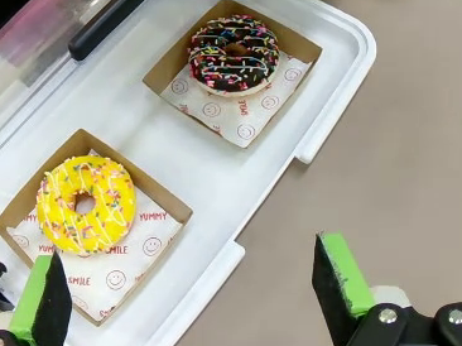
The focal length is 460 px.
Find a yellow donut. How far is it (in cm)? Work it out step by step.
Location: (99, 177)
Opposite edges: (85, 155), (85, 255)
Apparent size = 255 - 155 = 100 px
Actual size ~ 9.3 cm
Depth = focal length * actual size / apparent size = 460 * 9.3 / 100 = 42.8 cm
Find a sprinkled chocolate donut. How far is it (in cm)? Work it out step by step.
Location: (234, 56)
Opposite edges: (189, 55), (279, 55)
Apparent size = 279 - 189 = 90 px
Actual size ~ 9.1 cm
Depth = focal length * actual size / apparent size = 460 * 9.1 / 90 = 46.5 cm
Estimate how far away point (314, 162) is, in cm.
43.3
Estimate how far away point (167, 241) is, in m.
0.401
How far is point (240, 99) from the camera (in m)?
0.451
